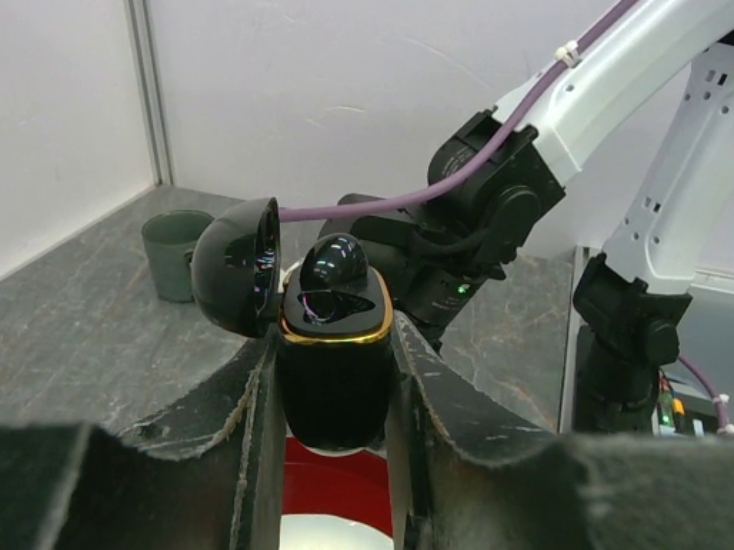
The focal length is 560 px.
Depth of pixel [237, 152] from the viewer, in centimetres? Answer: 94.3 centimetres.
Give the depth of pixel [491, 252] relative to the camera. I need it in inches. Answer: 14.4 inches.
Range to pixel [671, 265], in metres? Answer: 0.466 metres.
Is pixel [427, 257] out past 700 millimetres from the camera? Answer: No.
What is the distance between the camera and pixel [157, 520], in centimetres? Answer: 5.0 centimetres.
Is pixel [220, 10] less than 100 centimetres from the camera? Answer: Yes.
